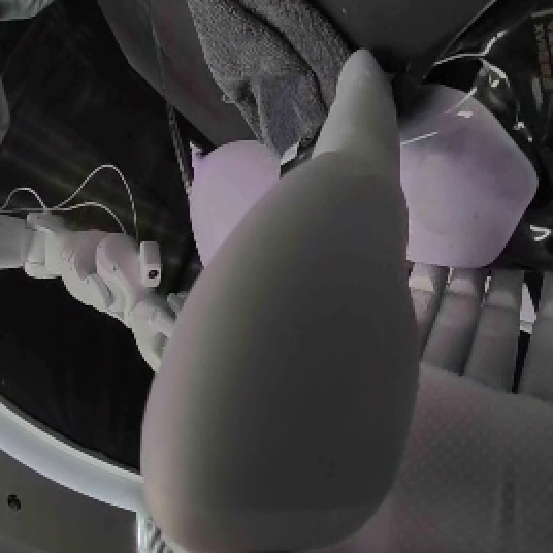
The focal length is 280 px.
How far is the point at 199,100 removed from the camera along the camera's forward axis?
16.75 inches

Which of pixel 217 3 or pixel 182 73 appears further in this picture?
pixel 182 73

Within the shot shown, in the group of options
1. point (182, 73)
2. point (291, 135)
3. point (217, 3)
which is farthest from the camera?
point (182, 73)

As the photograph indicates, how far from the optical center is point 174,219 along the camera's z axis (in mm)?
1377

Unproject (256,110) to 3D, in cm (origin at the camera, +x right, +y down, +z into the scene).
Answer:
(-1.8, -9.5, 19.0)

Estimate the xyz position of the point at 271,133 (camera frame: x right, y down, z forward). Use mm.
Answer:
(-6, -75, 176)

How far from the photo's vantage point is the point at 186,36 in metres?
0.23

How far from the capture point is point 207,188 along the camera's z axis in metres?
0.28

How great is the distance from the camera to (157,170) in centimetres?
127.3

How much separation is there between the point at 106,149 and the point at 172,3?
48.01 inches

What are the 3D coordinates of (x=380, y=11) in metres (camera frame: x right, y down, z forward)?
(0.036, -0.081, 0.081)

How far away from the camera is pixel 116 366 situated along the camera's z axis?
4.697ft

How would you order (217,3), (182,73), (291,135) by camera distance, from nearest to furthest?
1. (217,3)
2. (291,135)
3. (182,73)

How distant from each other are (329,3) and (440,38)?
0.05 metres

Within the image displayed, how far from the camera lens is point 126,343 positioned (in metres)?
1.42

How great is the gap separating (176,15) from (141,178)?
1197 mm

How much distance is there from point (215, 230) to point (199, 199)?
3.4 centimetres

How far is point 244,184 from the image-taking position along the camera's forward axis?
10.33 inches

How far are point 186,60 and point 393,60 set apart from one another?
288mm

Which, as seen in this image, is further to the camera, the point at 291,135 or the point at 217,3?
the point at 291,135

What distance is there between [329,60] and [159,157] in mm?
1337

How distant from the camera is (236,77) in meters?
0.14
